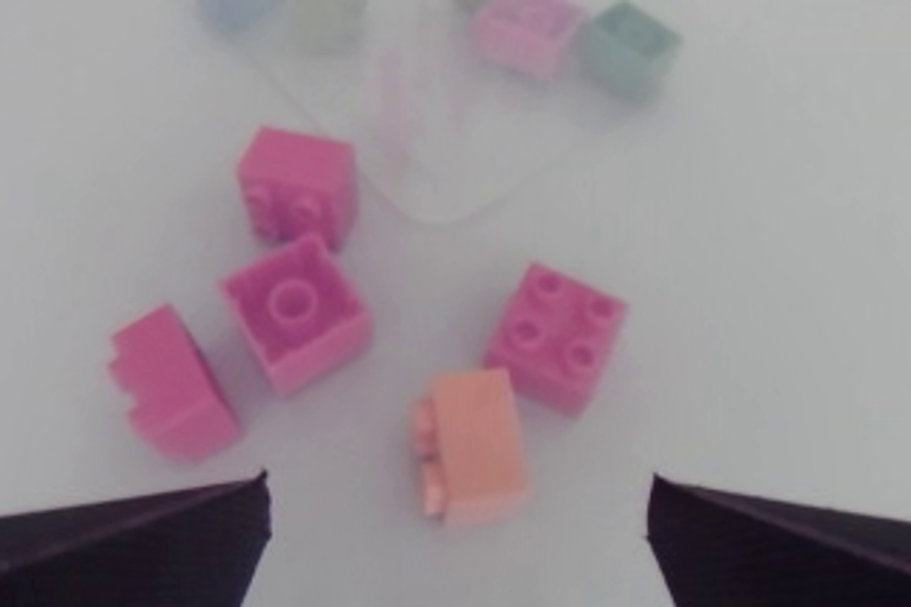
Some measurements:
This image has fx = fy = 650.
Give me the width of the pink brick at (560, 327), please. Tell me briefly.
I'd put it at 1.2 inches.

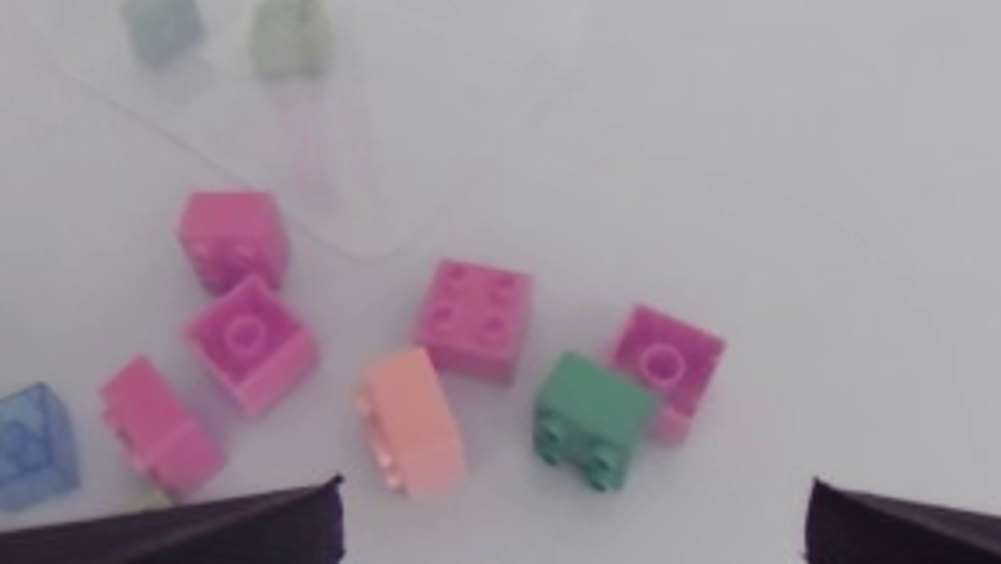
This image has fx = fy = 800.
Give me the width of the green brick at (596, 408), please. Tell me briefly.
I'd put it at 1.2 inches.

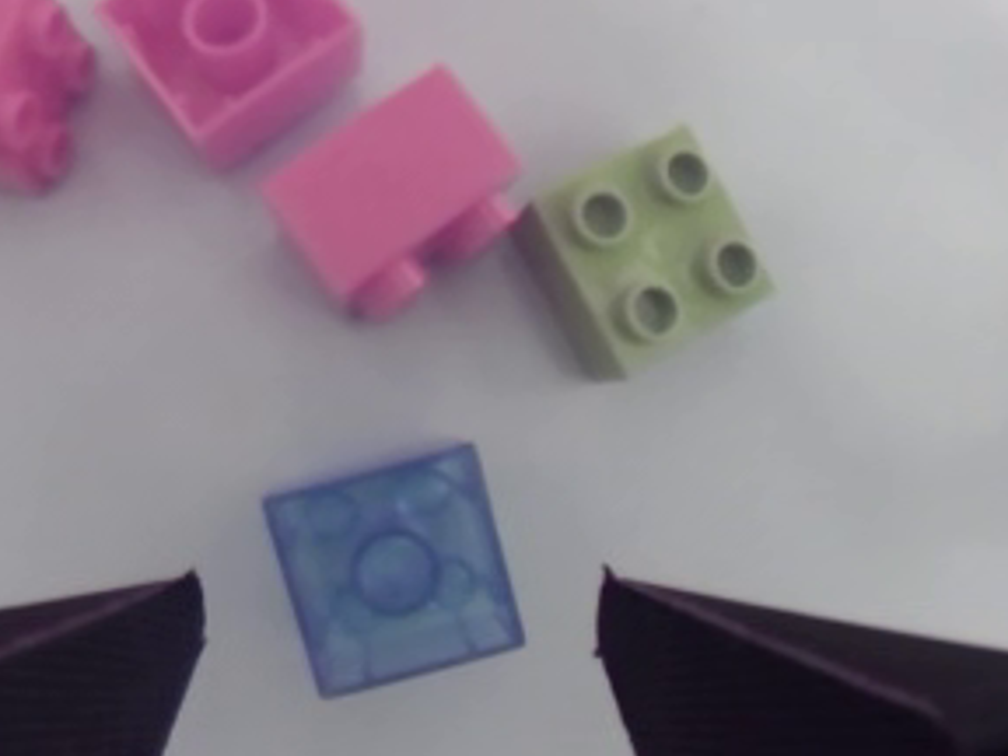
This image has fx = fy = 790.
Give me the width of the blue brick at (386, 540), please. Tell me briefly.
I'd put it at 1.2 inches.

